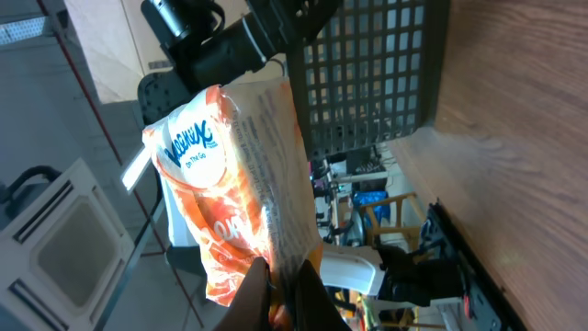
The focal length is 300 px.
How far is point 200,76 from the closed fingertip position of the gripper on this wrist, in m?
0.311

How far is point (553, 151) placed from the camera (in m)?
0.301

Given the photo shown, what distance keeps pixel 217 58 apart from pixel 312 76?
0.649 ft

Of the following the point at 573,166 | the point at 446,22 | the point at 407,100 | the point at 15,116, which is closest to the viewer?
the point at 573,166

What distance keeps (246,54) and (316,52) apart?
0.176 meters

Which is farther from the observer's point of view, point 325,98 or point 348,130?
point 348,130

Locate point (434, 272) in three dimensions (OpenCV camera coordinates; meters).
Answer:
(0.231, 0.176, 0.480)

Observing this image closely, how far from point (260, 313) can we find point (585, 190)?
34.8 cm

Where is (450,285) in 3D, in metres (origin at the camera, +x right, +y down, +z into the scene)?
(0.256, 0.195, 0.475)

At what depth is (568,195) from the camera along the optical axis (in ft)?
0.950

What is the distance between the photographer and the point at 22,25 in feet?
8.095

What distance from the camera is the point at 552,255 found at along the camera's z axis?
315 mm

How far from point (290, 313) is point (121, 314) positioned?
13.304ft

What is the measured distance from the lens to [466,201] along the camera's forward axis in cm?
46.7

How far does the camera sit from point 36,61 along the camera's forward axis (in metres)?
2.826

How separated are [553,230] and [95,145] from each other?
3.908 m

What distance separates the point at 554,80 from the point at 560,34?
4.2cm

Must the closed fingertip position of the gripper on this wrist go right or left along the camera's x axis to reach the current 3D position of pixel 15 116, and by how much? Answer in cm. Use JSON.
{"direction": "left", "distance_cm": 249.9}

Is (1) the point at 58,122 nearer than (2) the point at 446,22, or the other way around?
(2) the point at 446,22

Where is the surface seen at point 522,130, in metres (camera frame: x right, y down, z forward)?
(0.265, -0.039, 0.339)

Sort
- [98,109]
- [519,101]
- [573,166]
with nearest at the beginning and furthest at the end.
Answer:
[573,166], [519,101], [98,109]

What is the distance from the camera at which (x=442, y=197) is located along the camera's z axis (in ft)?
1.785

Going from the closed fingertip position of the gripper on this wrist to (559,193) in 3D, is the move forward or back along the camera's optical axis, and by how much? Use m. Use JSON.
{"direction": "forward", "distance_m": 0.204}

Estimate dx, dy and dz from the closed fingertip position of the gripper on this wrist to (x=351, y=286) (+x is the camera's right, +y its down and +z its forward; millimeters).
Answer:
(96, 161, 382)

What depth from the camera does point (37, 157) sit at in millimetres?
2796

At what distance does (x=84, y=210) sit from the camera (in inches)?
27.98

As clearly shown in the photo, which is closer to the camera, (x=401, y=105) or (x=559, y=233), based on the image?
(x=559, y=233)
